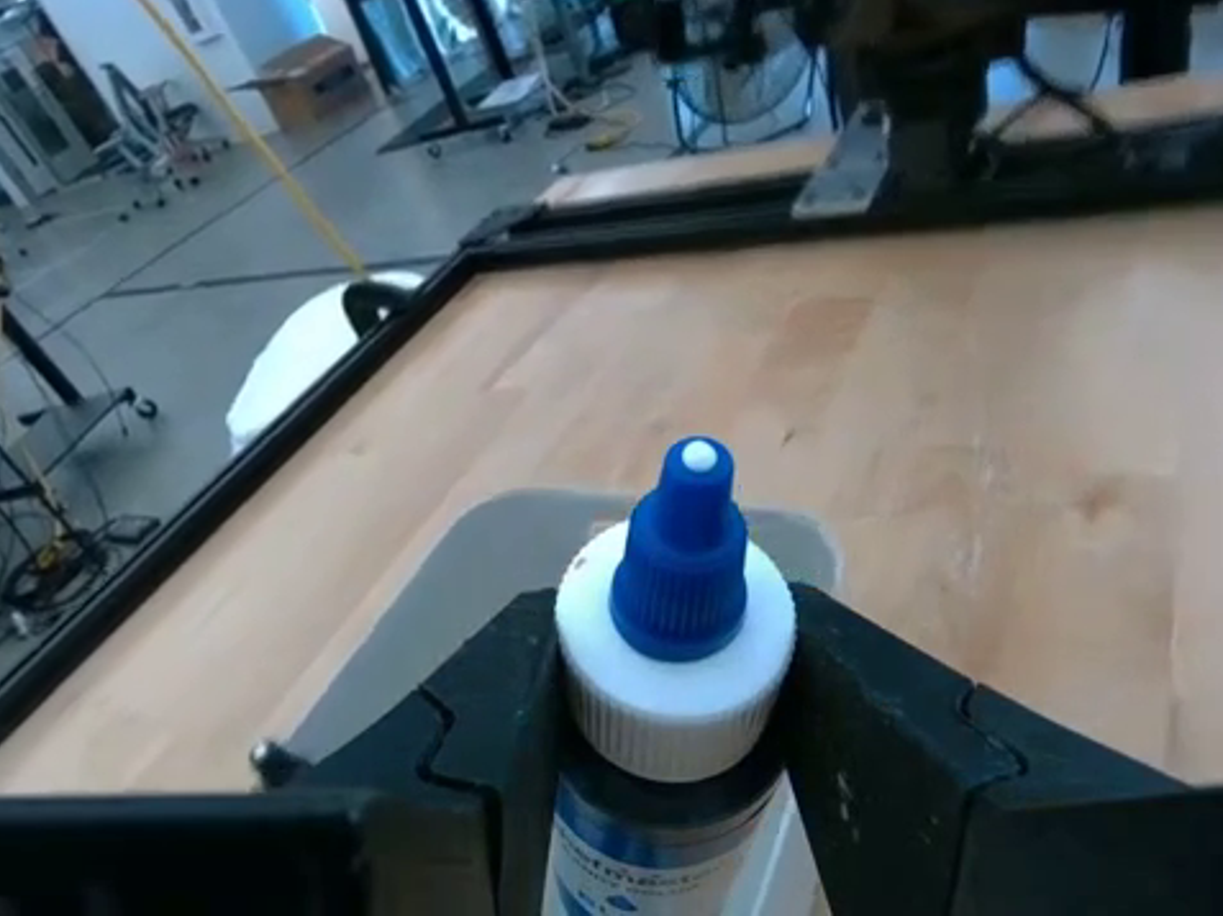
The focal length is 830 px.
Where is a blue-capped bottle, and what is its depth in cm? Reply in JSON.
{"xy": [673, 596], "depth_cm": 8.4}
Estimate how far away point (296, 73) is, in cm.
588.6
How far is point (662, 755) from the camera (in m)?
0.089
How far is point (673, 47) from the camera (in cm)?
30.2
